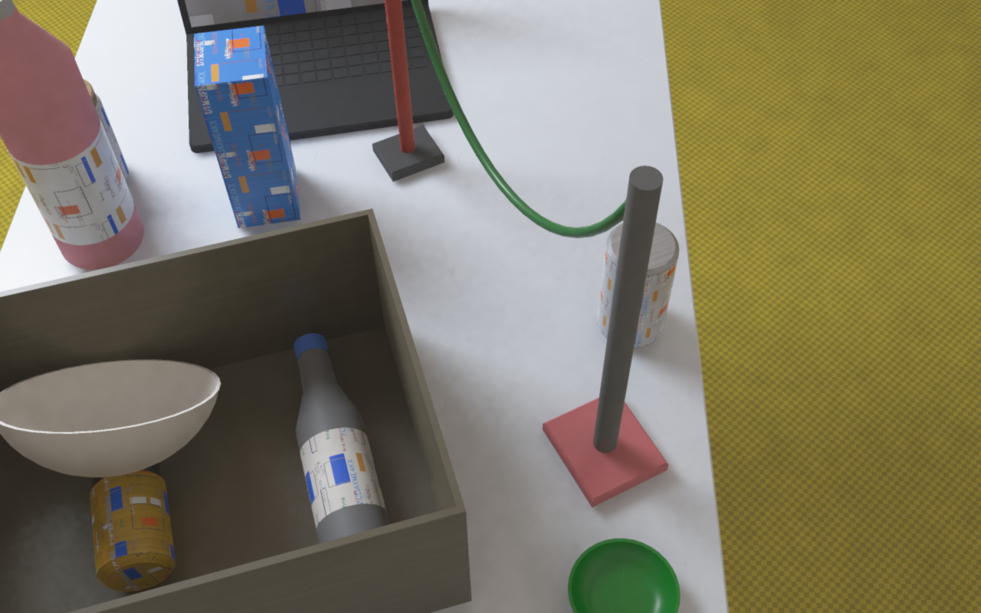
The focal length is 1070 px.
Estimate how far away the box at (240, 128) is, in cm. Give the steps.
Real span ≈ 7.2 cm
Edge pixels: (210, 135), (284, 118)
Span in the image = √((284 − 210)² + (135 − 118)²) = 76 px
Depth = focal length × real span / span in the image = 1070 × 7.2 / 76 = 101.4 cm
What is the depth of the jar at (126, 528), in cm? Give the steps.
Real span ≈ 6.1 cm
Edge pixels: (93, 533), (170, 523)
Span in the image = √((170 − 93)² + (533 − 523)²) = 78 px
Depth = focal length × real span / span in the image = 1070 × 6.1 / 78 = 83.7 cm
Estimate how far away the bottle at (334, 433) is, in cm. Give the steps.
Real span ≈ 5.8 cm
Edge pixels: (298, 442), (364, 426)
Span in the image = √((364 − 298)² + (442 − 426)²) = 68 px
Depth = focal length × real span / span in the image = 1070 × 5.8 / 68 = 91.3 cm
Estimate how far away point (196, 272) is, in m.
0.919
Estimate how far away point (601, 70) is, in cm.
128.6
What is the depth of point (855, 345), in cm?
186.2
